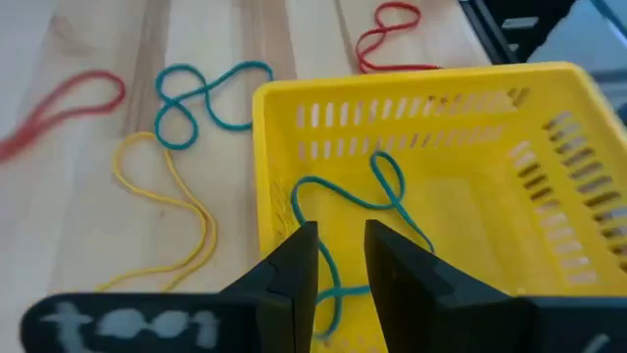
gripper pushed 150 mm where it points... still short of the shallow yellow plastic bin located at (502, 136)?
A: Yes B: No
B

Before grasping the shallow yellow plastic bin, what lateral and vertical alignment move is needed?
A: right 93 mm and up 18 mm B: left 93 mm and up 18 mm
A

